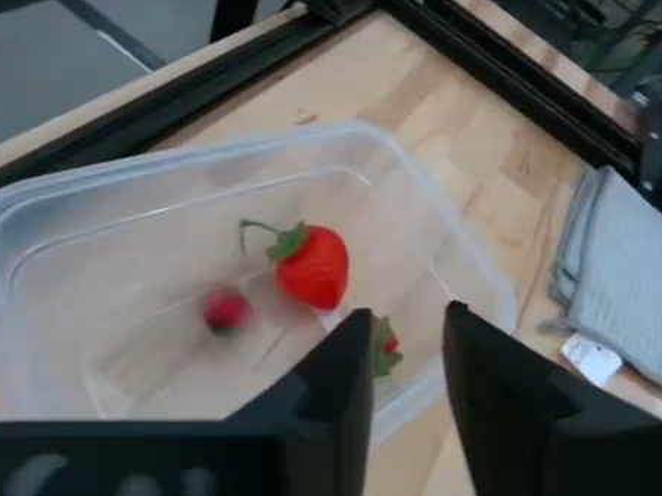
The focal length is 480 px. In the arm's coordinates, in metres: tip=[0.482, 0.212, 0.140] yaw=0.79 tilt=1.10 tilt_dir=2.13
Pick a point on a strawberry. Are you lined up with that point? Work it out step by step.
Strawberry: pixel (313, 266)
Spot straight below the gripper: (262, 473)
Gap right in the image ≈ 0.005 m
Gap up in the image ≈ 0.089 m
Image right, in the arm's axes = (cos(yaw), sin(yaw)) = (cos(0.79), sin(0.79)) = (0.704, 0.710)
Image up, in the arm's axes = (-sin(yaw), cos(yaw)) = (-0.710, 0.704)
Move = gap right · image right + gap up · image up = 0.005 · (0.704, 0.710) + 0.089 · (-0.710, 0.704) = (-0.060, 0.066) m
New position = tip + move = (0.482, 0.212) + (-0.060, 0.066) = (0.422, 0.278) m
Length of the move = √((-0.060)² + 0.066²) = 0.089 m
Lined up (within 0.02 m)? 0.089 ≥ 0.02, so no
